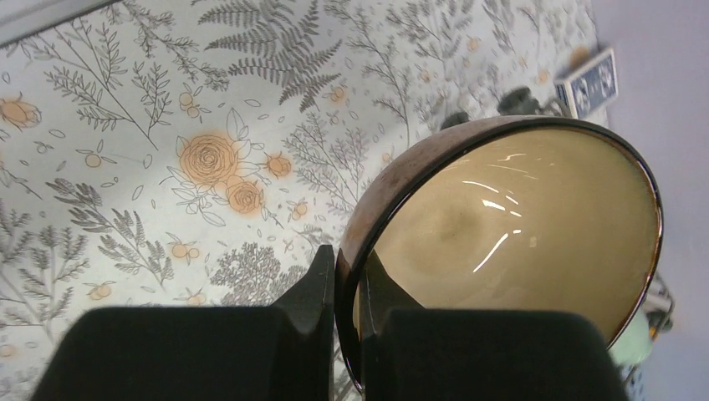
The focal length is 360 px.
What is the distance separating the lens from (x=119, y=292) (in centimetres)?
27.7

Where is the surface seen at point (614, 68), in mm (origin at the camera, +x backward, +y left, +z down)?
(-453, -330, -174)

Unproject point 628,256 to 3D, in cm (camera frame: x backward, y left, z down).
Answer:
(-14.8, -11.3, 2.2)

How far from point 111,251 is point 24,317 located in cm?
7.0

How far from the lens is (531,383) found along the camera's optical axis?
0.099ft

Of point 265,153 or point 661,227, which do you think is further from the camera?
point 265,153

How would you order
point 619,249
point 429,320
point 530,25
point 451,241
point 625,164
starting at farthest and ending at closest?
point 530,25 > point 451,241 > point 619,249 > point 625,164 > point 429,320

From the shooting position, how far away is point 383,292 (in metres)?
0.093

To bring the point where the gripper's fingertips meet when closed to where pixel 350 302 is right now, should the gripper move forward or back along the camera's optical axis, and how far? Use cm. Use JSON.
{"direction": "back", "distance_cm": 3.9}

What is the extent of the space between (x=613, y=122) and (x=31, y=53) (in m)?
0.631

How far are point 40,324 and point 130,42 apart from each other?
0.213m

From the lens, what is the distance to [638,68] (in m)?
0.437

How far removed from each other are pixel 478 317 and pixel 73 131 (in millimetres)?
298

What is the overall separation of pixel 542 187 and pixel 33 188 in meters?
0.312

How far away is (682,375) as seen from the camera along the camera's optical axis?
2.194ft

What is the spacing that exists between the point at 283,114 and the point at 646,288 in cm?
26.3

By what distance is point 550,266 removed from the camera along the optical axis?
0.171 metres

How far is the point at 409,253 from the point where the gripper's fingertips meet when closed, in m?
0.040

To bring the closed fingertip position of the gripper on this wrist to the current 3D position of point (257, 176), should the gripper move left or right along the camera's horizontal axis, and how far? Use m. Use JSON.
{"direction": "left", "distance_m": 0.082}

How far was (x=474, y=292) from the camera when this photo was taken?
183mm

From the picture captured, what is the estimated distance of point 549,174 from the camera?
15.4cm

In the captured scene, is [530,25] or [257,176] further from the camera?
[530,25]

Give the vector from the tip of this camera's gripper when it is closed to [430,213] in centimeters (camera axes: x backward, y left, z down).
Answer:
(-2.4, -3.8, -1.4)

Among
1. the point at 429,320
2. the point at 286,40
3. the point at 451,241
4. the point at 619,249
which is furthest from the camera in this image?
the point at 286,40

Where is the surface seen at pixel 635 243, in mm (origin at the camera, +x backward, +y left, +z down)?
(-145, -114, 16)

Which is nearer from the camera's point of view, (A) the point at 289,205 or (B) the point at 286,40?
(B) the point at 286,40

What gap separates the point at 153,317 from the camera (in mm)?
34
